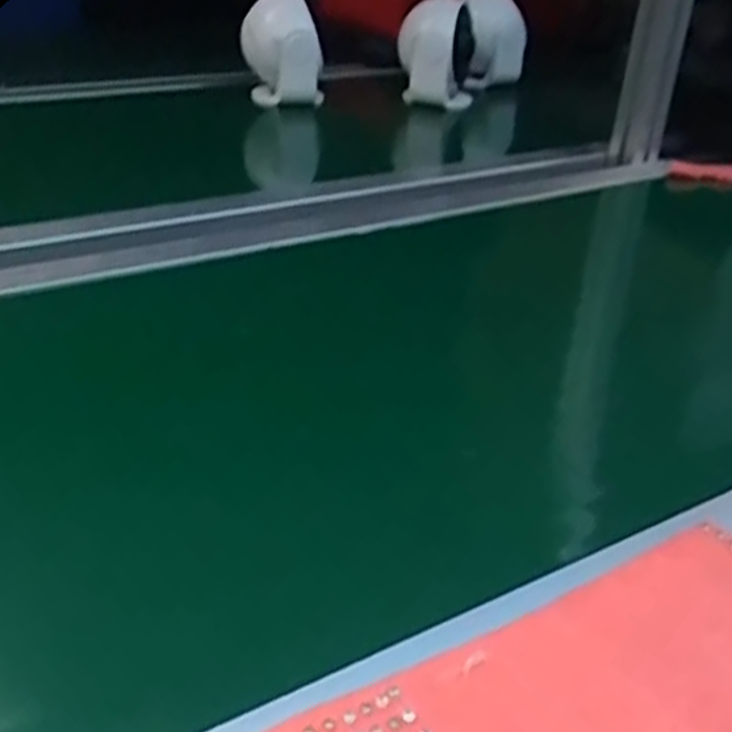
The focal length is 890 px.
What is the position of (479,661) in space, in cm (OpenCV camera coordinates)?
(4.5, 11.8, 35.7)

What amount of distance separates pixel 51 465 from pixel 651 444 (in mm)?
915

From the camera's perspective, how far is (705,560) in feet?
1.353

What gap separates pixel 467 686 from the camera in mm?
348

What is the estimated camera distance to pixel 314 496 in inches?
41.97

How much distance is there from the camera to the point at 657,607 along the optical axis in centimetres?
38.8

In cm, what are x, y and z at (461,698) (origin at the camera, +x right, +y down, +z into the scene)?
(3.7, 12.7, 34.3)

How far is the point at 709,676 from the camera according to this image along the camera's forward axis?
1.170 ft

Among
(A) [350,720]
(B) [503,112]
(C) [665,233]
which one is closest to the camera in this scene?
(A) [350,720]

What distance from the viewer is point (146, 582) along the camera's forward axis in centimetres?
93.9

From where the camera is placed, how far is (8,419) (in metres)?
0.816

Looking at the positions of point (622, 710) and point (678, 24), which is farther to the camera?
point (678, 24)

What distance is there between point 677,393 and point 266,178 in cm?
68.3

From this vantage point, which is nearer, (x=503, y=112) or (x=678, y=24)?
(x=678, y=24)

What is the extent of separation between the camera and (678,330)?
123.5 cm

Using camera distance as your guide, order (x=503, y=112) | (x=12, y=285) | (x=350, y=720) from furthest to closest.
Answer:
(x=503, y=112), (x=12, y=285), (x=350, y=720)

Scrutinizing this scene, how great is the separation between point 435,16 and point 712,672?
1061 mm

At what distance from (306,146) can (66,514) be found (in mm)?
583

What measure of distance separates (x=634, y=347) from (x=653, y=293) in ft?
0.375

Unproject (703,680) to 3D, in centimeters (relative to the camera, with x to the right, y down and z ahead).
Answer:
(13.4, 12.5, 35.5)

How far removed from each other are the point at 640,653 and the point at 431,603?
826 mm

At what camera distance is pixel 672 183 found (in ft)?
3.413

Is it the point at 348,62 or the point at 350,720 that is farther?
the point at 348,62
